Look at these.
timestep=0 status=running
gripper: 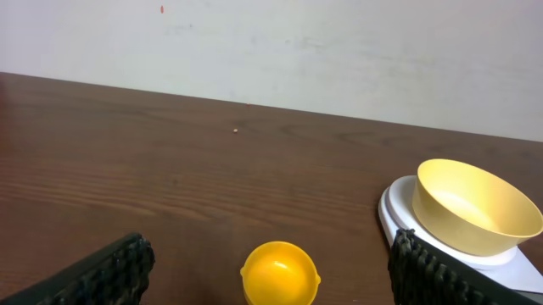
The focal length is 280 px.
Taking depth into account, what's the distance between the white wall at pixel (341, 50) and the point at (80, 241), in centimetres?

52

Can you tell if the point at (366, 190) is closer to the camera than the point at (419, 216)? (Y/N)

N

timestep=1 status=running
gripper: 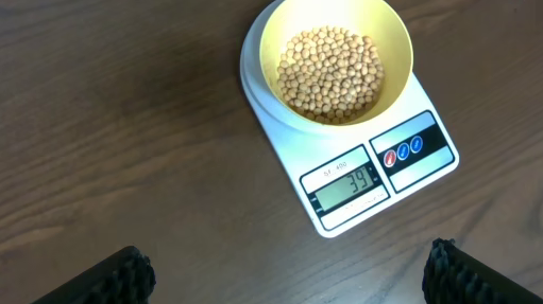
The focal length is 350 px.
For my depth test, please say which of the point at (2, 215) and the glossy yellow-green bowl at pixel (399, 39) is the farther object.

point at (2, 215)

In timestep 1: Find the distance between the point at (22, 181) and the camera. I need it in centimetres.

33

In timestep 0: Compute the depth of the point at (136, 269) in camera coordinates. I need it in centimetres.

9

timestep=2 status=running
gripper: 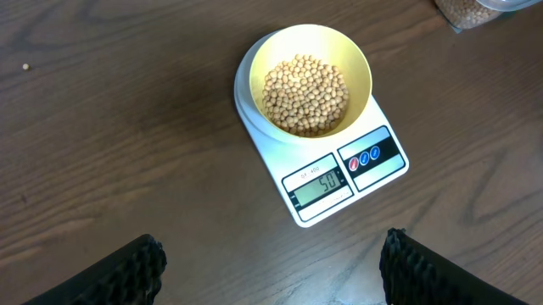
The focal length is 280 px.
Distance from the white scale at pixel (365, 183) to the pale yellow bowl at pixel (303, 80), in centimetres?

14

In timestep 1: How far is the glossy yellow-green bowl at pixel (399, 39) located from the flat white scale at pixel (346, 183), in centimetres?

13

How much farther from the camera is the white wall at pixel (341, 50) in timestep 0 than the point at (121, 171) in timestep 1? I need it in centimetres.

22

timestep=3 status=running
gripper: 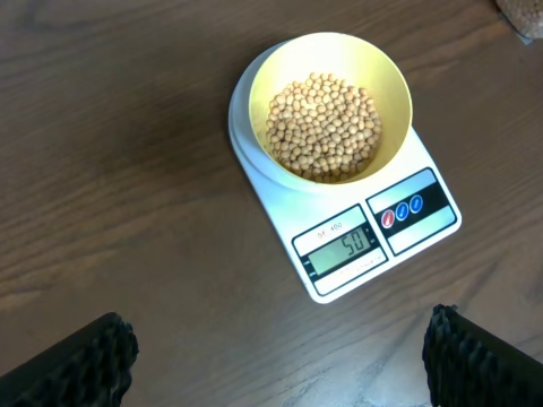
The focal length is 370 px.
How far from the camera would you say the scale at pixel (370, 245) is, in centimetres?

31

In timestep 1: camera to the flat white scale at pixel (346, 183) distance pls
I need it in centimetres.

31

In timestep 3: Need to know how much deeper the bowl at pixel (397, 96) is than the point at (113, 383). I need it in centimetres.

19

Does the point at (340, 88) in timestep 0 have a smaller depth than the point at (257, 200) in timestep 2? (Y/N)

N

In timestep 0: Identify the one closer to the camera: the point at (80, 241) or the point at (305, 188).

point at (80, 241)

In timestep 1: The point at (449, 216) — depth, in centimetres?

32

